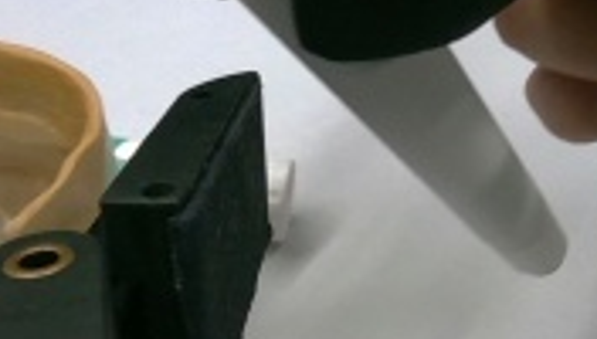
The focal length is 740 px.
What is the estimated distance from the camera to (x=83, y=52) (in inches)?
12.40

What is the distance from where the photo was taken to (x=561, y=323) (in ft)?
0.669

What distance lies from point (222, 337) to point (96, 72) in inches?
9.22

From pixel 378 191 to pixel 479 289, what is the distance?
53mm

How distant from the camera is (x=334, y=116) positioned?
0.937 ft

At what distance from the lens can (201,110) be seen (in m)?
0.097

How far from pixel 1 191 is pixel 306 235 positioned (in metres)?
0.094

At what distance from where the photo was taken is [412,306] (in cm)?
20.7

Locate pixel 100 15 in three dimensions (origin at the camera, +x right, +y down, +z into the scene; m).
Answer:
(-0.087, -0.069, 0.342)

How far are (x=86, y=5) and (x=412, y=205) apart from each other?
0.627 ft

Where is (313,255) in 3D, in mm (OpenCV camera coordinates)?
(5, 26, 223)

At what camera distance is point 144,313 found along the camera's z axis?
7.9cm

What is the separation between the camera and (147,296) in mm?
78

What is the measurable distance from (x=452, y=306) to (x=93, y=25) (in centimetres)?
21.0

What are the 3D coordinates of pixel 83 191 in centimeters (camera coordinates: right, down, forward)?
(-3.4, 0.4, 12.4)

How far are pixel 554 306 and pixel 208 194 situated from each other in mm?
157

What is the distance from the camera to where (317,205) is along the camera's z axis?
243 millimetres

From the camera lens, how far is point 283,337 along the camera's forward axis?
0.645 ft
